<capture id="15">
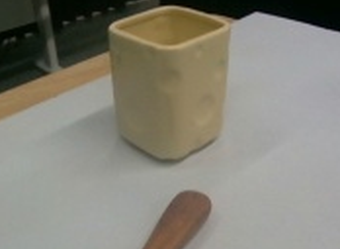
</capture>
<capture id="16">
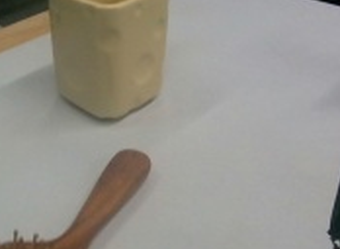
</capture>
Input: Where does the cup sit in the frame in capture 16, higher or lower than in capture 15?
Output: higher
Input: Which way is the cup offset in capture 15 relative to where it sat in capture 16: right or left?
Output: right
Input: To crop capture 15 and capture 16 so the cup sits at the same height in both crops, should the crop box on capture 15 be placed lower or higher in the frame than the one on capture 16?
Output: lower
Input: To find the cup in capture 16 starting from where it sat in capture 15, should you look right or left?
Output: left
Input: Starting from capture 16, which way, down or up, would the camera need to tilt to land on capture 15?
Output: up
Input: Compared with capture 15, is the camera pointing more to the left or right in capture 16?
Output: right
